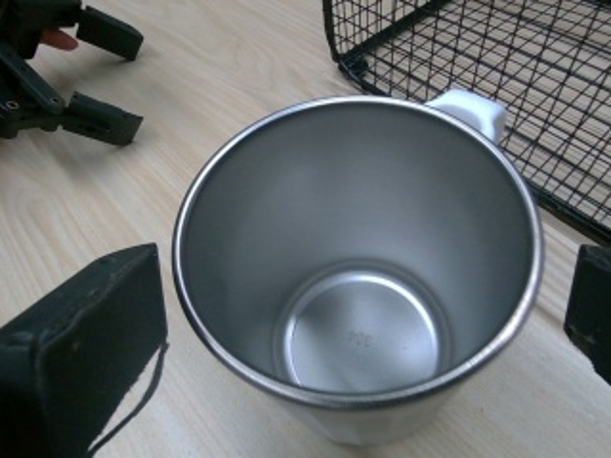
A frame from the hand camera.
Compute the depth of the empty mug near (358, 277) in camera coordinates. approximately 18.1 centimetres
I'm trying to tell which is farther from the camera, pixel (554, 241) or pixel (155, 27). pixel (155, 27)
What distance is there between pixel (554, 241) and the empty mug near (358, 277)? approximately 10.0 centimetres
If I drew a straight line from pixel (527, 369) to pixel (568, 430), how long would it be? approximately 2.5 centimetres
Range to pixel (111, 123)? approximately 25.3 centimetres
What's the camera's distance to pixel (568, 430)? approximately 15.2 centimetres
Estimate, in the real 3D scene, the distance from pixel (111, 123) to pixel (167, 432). approximately 17.7 centimetres
